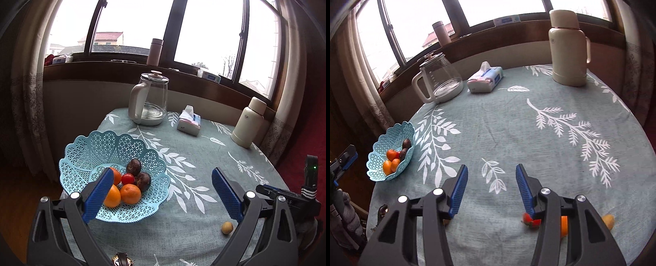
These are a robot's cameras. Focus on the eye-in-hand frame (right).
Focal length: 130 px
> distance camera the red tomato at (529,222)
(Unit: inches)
about 4.7in
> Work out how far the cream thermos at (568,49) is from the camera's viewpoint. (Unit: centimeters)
about 23.8cm
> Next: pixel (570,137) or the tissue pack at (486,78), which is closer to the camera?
pixel (570,137)
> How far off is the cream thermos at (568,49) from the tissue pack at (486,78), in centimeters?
about 28.0cm
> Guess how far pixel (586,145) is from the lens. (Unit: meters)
about 0.177m
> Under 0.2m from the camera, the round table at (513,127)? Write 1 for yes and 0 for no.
0
